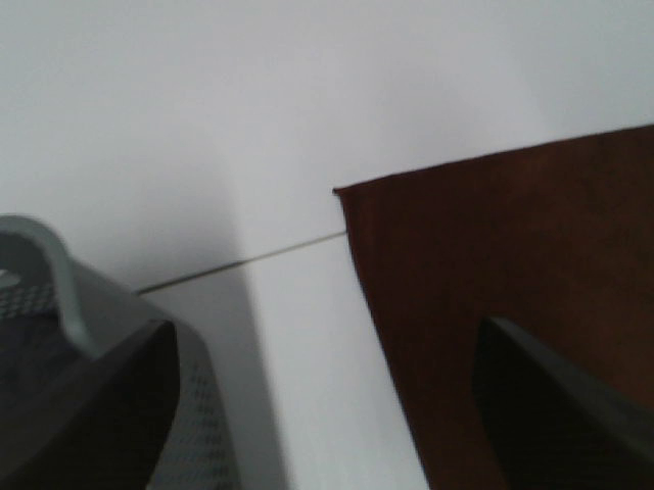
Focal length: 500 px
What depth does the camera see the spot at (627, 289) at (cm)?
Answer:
36.6 centimetres
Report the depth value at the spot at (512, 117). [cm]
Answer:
44.0 centimetres
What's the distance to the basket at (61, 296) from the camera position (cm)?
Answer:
22.8 centimetres
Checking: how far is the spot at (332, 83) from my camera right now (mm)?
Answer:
495 millimetres
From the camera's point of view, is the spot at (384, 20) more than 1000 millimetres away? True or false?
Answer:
False
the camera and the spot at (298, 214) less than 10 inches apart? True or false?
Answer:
False
